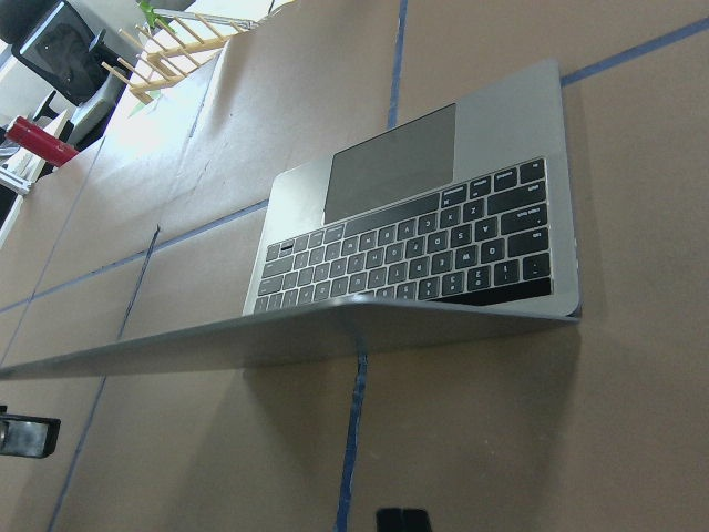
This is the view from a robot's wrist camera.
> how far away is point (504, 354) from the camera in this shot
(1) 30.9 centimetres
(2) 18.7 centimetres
1
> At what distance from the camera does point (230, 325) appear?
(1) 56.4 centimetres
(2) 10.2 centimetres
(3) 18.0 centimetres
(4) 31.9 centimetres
3
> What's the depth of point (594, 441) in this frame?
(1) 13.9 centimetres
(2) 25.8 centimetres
2
